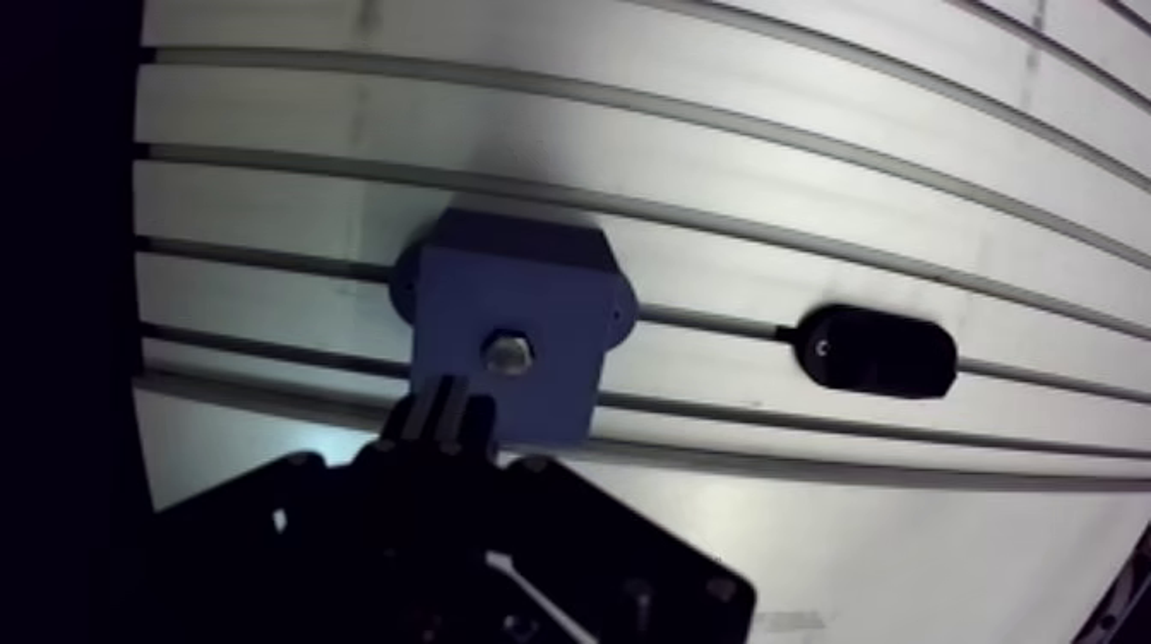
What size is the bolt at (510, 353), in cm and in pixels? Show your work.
Physical size ≈ 1.8 cm
Edges: (483, 353), (531, 353)
Apparent size = 531 - 483 = 48 px
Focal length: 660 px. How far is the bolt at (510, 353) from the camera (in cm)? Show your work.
Depth = focal length × physical size / apparent size = 660 × 1.8 / 48 = 24.8 cm
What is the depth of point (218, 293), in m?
0.31
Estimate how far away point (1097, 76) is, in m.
0.28
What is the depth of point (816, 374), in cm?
32.7
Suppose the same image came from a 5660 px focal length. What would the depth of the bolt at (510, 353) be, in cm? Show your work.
Depth = focal length × physical size / apparent size = 5660 × 1.8 / 48 = 212.2 cm
